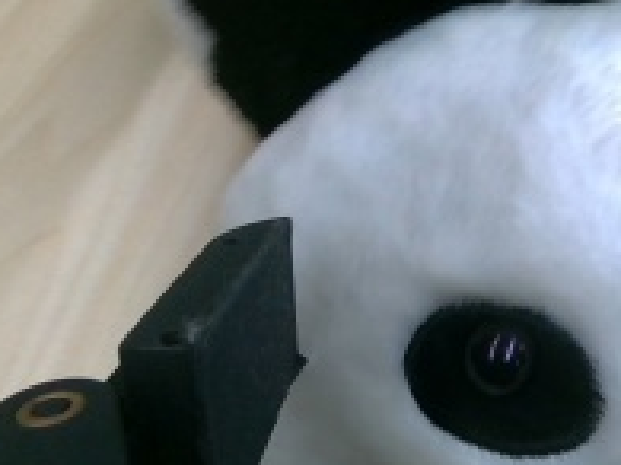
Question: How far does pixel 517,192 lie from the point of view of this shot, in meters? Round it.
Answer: It's roughly 0.11m from the lens.

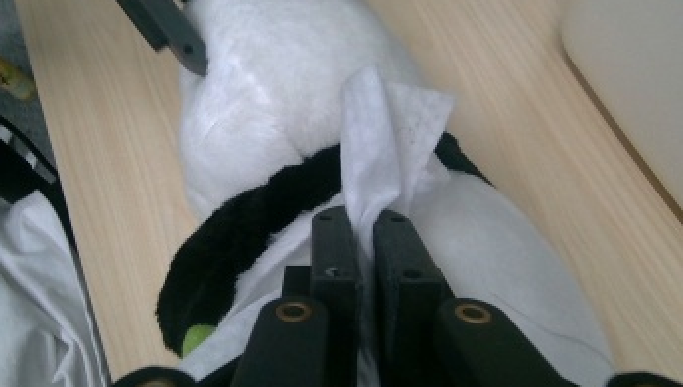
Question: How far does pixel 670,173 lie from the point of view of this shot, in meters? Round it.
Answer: It's roughly 0.22m from the lens.

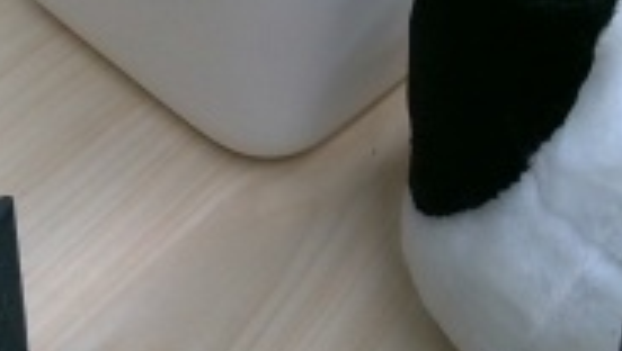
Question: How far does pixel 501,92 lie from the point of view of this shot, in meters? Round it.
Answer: It's roughly 0.18m from the lens.

